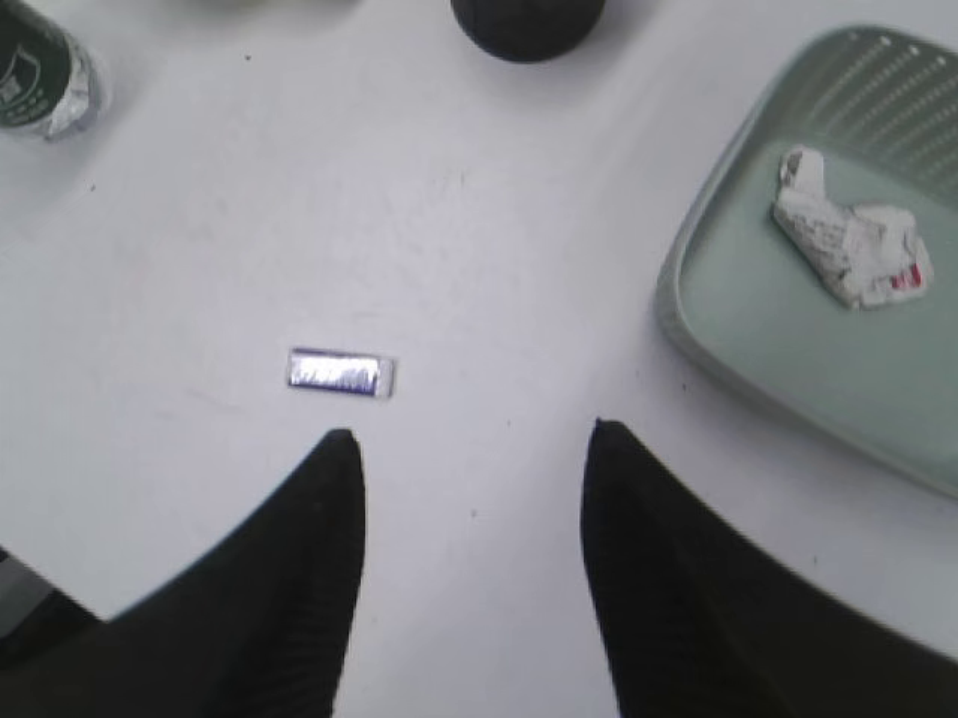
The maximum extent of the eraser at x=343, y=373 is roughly 2.1 inches.
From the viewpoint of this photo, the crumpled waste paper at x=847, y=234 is 13.2 inches away.
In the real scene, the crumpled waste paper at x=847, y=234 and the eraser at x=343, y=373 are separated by 9.6 inches, point to point.
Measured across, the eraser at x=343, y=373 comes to 0.8 inches.
